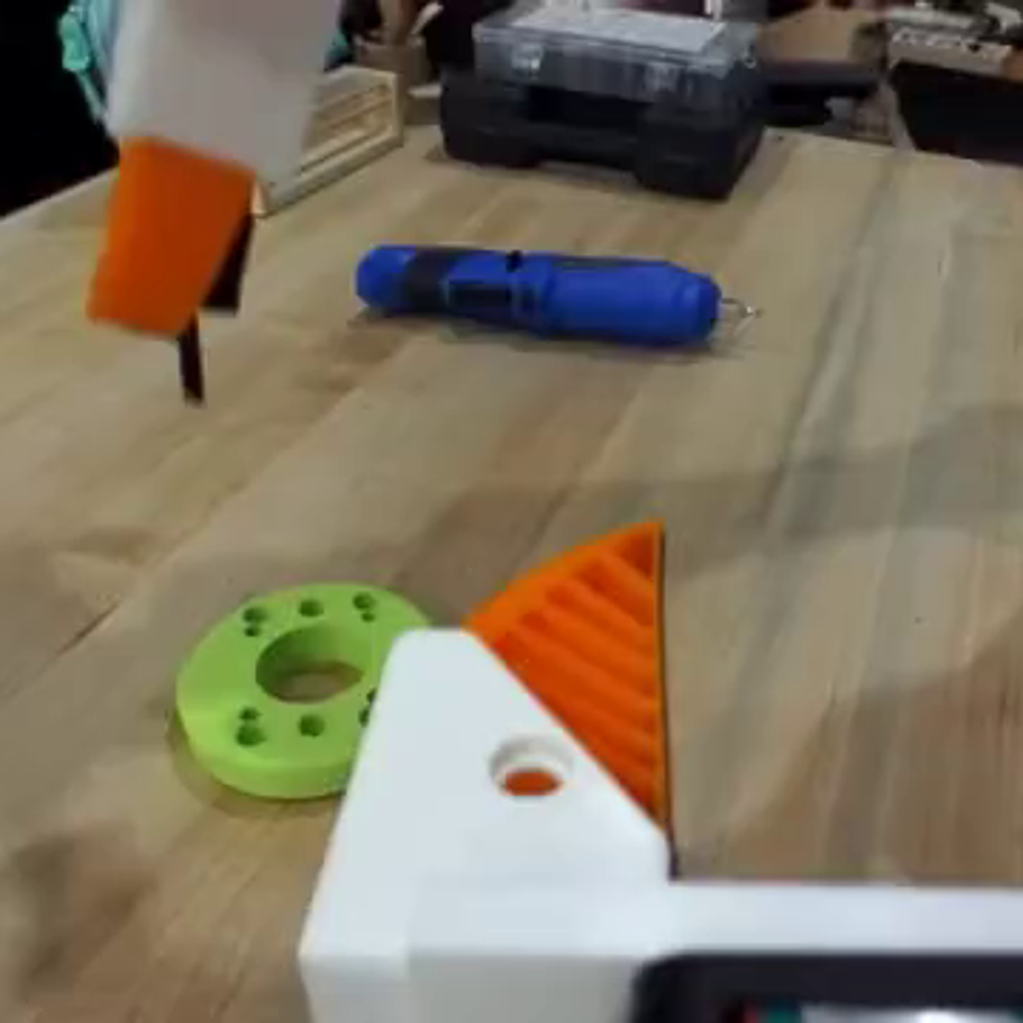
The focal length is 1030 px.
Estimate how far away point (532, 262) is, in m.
0.580
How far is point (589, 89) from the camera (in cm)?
76.8
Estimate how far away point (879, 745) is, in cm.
37.1
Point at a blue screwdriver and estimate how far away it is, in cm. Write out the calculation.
Location: (643, 302)
Endpoints: (359, 269), (720, 312)
Span in the image = √((720 - 359)² + (312 - 269)²) = 364 px
Actual span ≈ 20.6 cm
Depth = focal length · actual span / span in the image = 1030 · 20.6 / 364 = 58.3 cm
